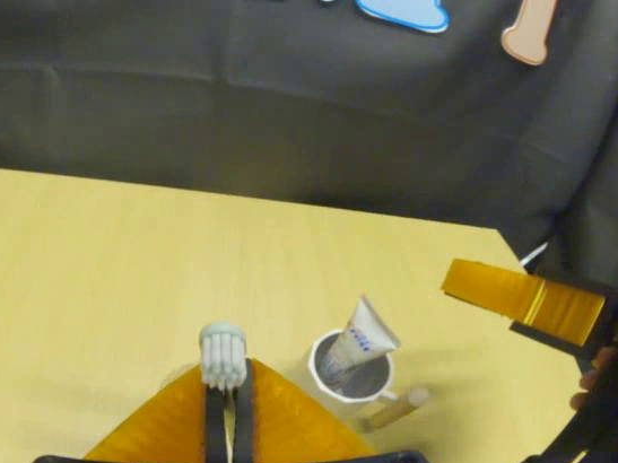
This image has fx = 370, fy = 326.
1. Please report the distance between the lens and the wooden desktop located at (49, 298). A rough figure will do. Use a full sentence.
Relative to the camera, the wooden desktop located at (49, 298) sits at a depth of 35 cm.
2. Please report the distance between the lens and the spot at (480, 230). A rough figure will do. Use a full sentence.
Relative to the camera, the spot at (480, 230) sits at a depth of 79 cm.
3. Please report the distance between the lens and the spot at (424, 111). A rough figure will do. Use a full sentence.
Relative to the camera, the spot at (424, 111) sits at a depth of 66 cm.
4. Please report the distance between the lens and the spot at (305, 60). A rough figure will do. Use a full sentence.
Relative to the camera, the spot at (305, 60) sits at a depth of 58 cm.
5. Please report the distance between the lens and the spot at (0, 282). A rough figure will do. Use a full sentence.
Relative to the camera, the spot at (0, 282) sits at a depth of 33 cm.
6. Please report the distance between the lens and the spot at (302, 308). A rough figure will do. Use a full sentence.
Relative to the camera, the spot at (302, 308) sits at a depth of 47 cm.
